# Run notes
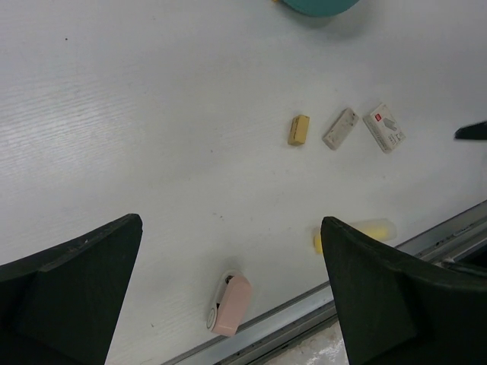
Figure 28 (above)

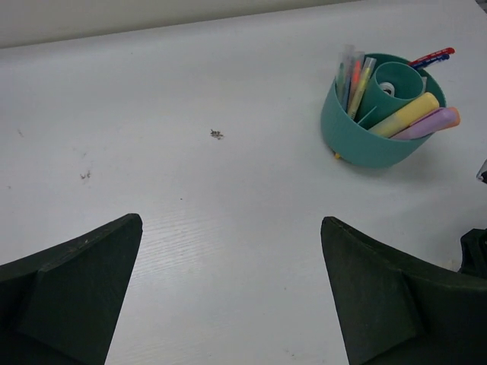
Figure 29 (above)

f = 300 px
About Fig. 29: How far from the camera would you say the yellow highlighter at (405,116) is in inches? Roughly 14.0 inches
